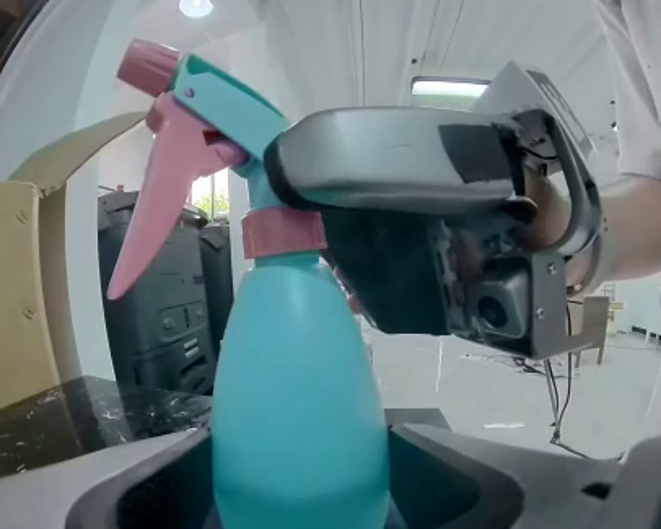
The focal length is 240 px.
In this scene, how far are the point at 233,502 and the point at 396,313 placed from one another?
133 mm

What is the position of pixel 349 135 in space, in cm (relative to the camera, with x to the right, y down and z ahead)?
(0.5, -3.4, 6.3)

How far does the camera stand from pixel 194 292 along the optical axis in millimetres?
985

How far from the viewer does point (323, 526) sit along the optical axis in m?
0.065

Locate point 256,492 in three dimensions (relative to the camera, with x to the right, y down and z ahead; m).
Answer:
(-0.027, 0.088, 0.067)

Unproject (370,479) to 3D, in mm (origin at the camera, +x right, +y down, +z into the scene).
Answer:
(19, 86, 77)

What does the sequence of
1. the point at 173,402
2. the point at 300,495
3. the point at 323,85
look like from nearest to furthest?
the point at 300,495 < the point at 173,402 < the point at 323,85

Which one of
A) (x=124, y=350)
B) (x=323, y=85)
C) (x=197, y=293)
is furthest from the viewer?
(x=323, y=85)

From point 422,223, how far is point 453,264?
0.031m

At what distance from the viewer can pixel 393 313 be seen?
0.148m

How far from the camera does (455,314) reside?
0.146 m

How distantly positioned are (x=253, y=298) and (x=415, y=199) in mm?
67

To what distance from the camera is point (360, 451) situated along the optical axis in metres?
0.078

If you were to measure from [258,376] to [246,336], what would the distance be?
1.6 cm

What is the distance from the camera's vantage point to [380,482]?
0.081 metres

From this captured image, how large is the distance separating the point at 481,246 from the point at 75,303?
2.359ft

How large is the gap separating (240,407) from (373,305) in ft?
0.313

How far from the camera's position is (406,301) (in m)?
0.148

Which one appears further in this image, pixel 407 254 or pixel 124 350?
pixel 124 350

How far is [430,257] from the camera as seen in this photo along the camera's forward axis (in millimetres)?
147

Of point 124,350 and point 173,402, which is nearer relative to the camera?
point 173,402

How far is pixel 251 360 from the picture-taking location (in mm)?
83
